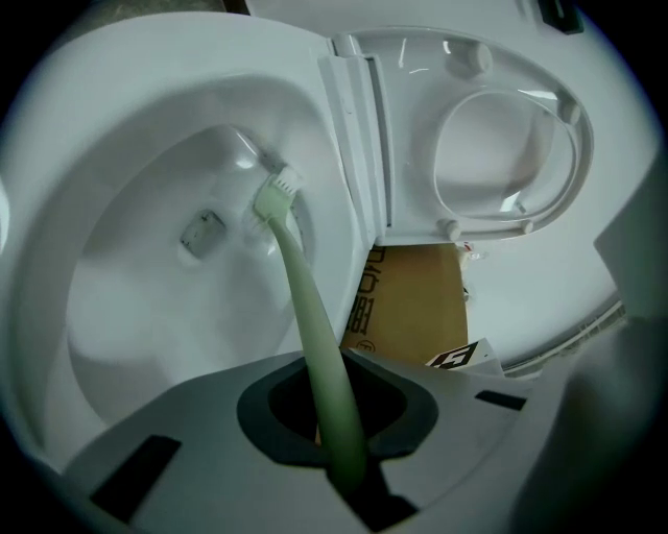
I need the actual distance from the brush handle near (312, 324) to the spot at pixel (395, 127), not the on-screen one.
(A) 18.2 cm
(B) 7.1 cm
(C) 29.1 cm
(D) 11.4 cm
C
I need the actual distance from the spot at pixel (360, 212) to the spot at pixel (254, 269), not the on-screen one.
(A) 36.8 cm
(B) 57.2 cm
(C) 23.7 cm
C
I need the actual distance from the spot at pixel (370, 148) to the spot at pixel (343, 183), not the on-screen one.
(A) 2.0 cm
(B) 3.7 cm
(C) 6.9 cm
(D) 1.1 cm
C
